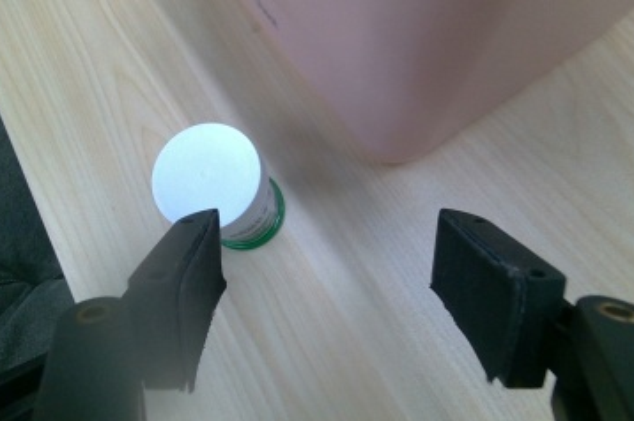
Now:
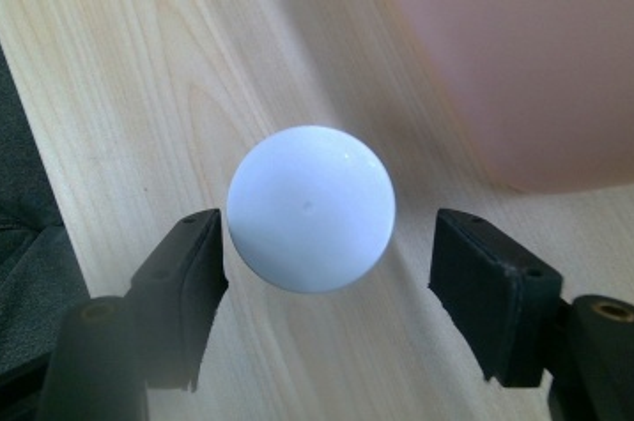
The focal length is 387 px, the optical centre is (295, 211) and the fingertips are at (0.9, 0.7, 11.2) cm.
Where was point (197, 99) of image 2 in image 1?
[148, 137]
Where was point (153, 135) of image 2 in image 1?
[117, 168]
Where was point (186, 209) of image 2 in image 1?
[146, 220]
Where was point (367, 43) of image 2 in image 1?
[267, 80]
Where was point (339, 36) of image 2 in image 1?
[247, 78]
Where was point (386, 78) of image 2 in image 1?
[284, 102]
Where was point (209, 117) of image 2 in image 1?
[158, 149]
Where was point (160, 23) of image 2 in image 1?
[118, 89]
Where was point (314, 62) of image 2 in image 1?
[231, 99]
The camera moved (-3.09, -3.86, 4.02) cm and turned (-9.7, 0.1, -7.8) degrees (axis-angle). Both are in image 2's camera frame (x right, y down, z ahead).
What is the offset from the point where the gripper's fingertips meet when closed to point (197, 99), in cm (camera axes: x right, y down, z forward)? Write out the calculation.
Match in image 1: (148, 137)
Lens distortion: small
Corrected for the turn = (148, 137) rotated by (9.7, -0.1, 7.8) degrees = (156, 45)
Disparity in y = 45 − 99 = -54 px
Pixels from centre = 45 − 211 = -166 px
Depth = (focal length × move down − pixels from centre × move ahead) / disparity = (387 × (-3.86) − (-166) × 4.02) / (-54) = (-1493.82 − (-667.32)) / (-54) = -826.5 / (-54) = 15.3 cm
Right of the camera = (x − centre x) × depth / focal length = (197 − 295) × 15.3 / 387 = -3.9 cm
Down from the camera = (y − centre y) × depth / focal length = (99 − 211) × 15.3 / 387 = -4.4 cm
Offset = (right, down, depth) − fingertips = (-3.9, -4.4, 15.3) − (0.9, 0.7, 11.2) = (-4.8, -5.1, 4.1) cm
Is that point where the fingertips would close? no
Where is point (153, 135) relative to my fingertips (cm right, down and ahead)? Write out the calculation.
Match in image 1: (117, 168)
Lens distortion: small
Corrected for the turn = (117, 168) rotated by (9.7, -0.1, 7.8) degrees = (121, 75)
Disparity in y = 75 − 135 = -60 px
Pixels from centre = 75 − 211 = -136 px
Depth = (focal length × move down − pixels from centre × move ahead) / disparity = (387 × (-3.86) − (-136) × 4.02) / (-60) = (-1493.82 − (-546.72)) / (-60) = -947.1 / (-60) = 15.8 cm
Right of the camera = (x − centre x) × depth / focal length = (153 − 295) × 15.8 / 387 = -5.8 cm
Down from the camera = (y − centre y) × depth / focal length = (135 − 211) × 15.8 / 387 = -3.1 cm
Offset = (right, down, depth) − fingertips = (-5.8, -3.1, 15.8) − (0.9, 0.7, 11.2) = (-6.7, -3.8, 4.6) cm
Is that point where the fingertips would close? no
